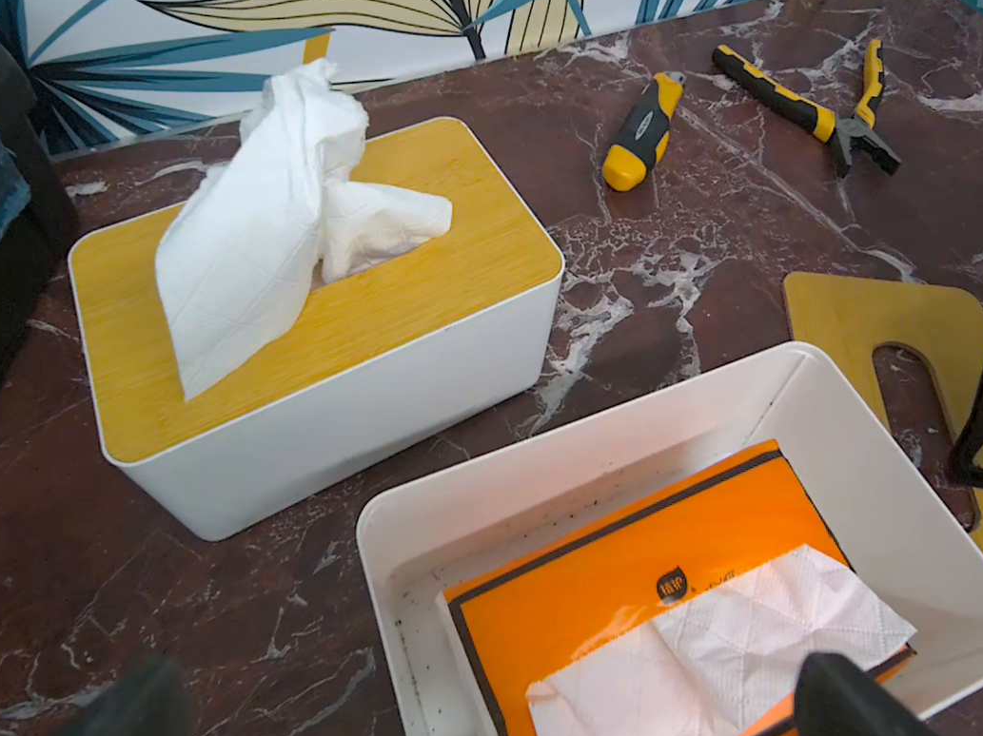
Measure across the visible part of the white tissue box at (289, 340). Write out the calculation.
Real span: about 21.0 cm
Opposite edges: (96, 405), (559, 251)
Span in the image = sqrt((559 - 96)^2 + (405 - 251)^2) = 488 px
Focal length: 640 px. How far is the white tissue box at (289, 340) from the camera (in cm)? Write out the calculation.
Distance = focal length * real span / span in the image = 640 * 21.0 / 488 = 27.5 cm
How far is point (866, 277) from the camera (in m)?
0.433
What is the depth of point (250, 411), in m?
0.261
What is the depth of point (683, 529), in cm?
24.9
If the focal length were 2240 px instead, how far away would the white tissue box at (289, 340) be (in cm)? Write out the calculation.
Distance = focal length * real span / span in the image = 2240 * 21.0 / 488 = 96.4 cm
